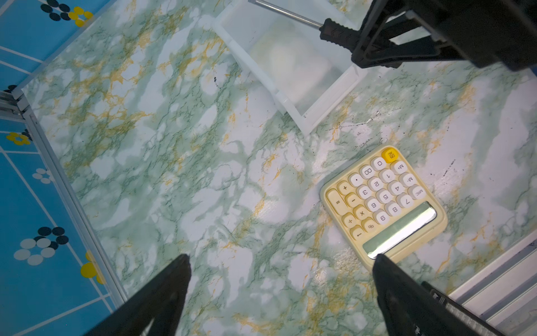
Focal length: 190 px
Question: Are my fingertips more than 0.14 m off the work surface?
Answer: Yep.

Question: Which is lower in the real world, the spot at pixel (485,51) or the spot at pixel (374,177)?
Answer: The spot at pixel (374,177).

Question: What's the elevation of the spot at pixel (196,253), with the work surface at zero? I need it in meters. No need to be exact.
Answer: ~0.00 m.

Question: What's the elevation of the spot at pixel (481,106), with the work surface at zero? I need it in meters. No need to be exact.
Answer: ~0.00 m.

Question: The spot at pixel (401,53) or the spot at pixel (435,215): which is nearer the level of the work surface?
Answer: The spot at pixel (435,215).

